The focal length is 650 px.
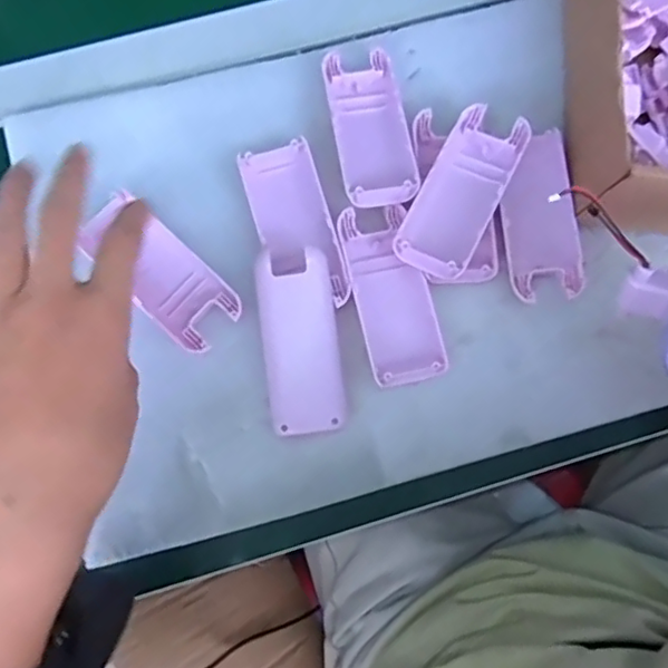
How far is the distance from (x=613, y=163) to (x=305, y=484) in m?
0.241

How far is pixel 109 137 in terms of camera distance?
399mm

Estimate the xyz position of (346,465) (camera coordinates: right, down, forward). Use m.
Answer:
(0.007, 0.075, 0.366)

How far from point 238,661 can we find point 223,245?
1.056 feet

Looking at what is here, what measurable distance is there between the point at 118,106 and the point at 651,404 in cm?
36.5

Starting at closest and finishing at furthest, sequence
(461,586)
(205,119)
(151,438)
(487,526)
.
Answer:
(151,438) < (205,119) < (461,586) < (487,526)

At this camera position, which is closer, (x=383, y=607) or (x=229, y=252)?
(x=229, y=252)

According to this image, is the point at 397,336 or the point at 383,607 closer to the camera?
the point at 397,336

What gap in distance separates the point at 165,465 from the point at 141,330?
0.077 metres

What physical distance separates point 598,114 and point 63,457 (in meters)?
0.326

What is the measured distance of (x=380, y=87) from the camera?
0.402m

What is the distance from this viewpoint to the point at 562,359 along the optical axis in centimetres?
38.0

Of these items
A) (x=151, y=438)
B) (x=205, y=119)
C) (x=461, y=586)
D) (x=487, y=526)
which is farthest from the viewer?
(x=487, y=526)

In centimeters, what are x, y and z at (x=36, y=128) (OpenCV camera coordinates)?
(-18.1, -12.5, 39.8)

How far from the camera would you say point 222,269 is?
38.7cm

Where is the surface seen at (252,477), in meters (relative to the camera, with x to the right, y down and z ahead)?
(-0.046, 0.081, 0.362)

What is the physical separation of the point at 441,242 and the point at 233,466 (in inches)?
6.69

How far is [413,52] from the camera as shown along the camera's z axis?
41.9cm

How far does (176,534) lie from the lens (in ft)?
1.169

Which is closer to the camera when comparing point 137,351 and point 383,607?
point 137,351

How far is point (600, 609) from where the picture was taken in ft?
1.345

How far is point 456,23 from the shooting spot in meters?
0.428

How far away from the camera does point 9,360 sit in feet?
0.822
